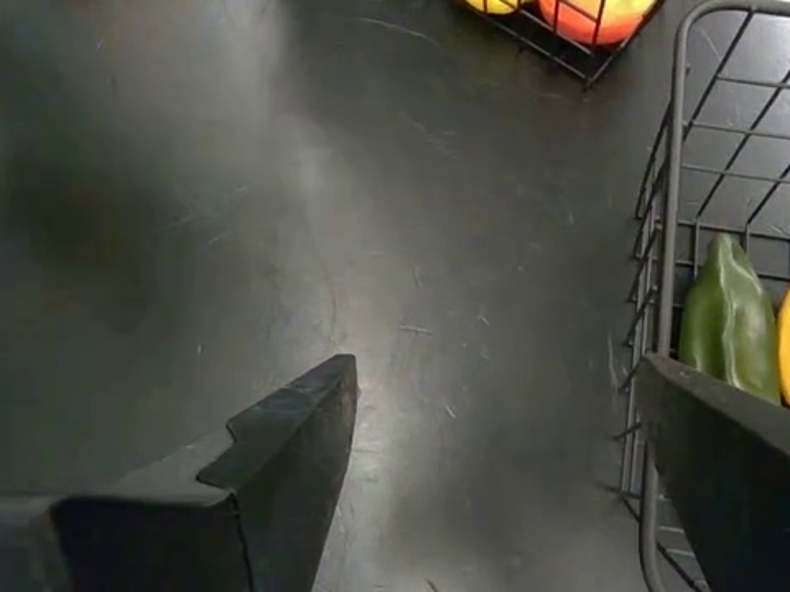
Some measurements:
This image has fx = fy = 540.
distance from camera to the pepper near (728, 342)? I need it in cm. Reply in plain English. The distance between the lens and the pepper near (728, 342) is 25.4 centimeters.
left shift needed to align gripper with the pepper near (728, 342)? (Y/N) N
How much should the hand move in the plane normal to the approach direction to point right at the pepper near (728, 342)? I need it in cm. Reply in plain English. The alignment correction needed for the pepper near (728, 342) in the tool frame is 11.6 centimeters right and 5.5 centimeters down.
